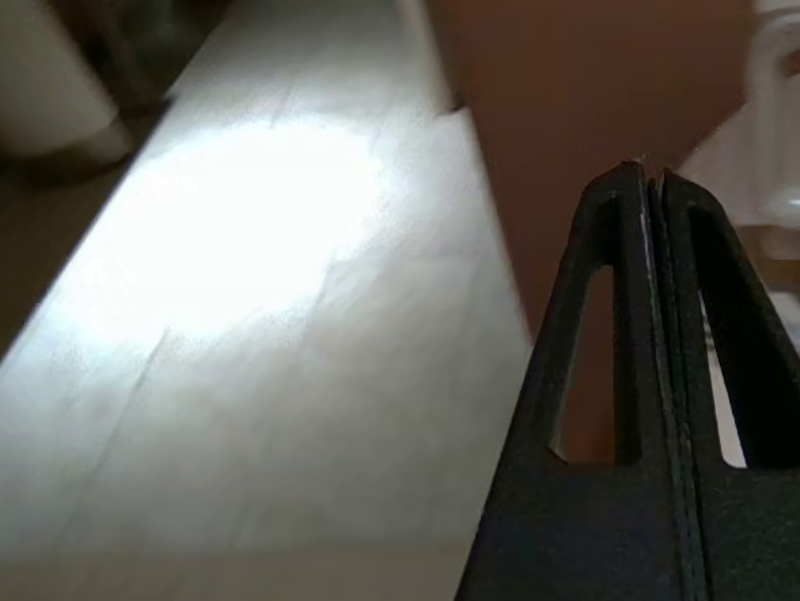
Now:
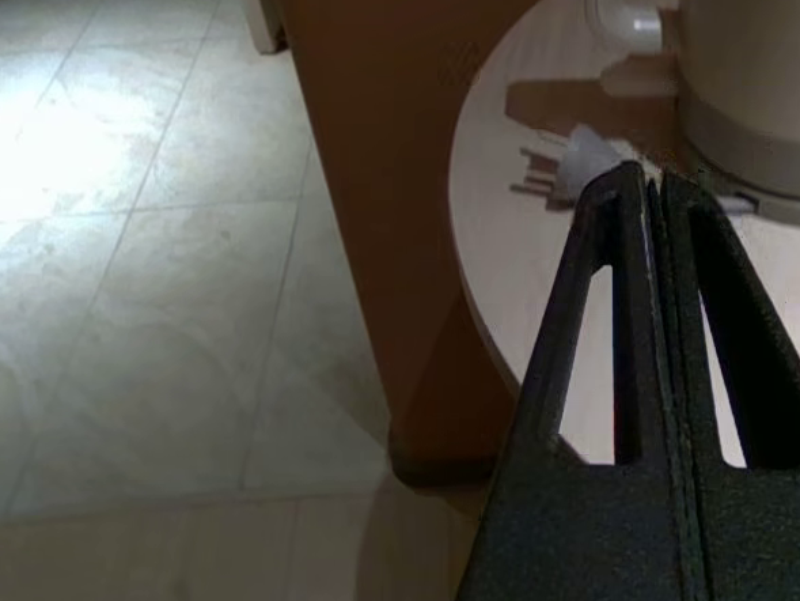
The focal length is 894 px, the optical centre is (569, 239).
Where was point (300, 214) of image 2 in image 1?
[478, 271]
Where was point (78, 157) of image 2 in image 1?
[284, 216]
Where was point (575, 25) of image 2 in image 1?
[739, 168]
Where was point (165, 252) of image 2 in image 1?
[360, 306]
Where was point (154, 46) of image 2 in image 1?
[346, 109]
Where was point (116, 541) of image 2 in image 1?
[324, 577]
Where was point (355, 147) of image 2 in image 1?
[535, 244]
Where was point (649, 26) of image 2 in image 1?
out of view
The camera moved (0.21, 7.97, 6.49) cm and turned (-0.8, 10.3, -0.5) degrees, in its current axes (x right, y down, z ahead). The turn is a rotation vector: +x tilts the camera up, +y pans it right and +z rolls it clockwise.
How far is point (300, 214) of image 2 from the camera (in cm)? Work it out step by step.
Same point in image 1: (478, 271)
Lens distortion: small
Without the rotation = (478, 271) rotated by (0.8, -10.3, 0.5) degrees = (311, 258)
Disparity in y = 258 - 214 = 44 px
Pixels from centre = 258 - 239 = 19 px
Depth = (focal length * move down - pixels from centre * move ahead) / disparity = (894 * 7.97 - 19 * 6.49) / 44 = (7125.18 - 123.31) / 44 = 7001.87 / 44 = 159.1 cm
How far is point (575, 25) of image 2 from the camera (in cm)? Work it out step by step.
Same point in image 1: (739, 168)
Lens distortion: small
Without the rotation = (739, 168) rotated by (0.8, -10.3, 0.5) degrees = (577, 158)
Disparity in y = 158 - 25 = 133 px
Pixels from centre = 158 - 239 = -81 px
Depth = (focal length * move down - pixels from centre * move ahead) / disparity = (894 * 7.97 - (-81) * 6.49) / 133 = (7125.18 - (-525.69)) / 133 = 7650.87 / 133 = 57.5 cm
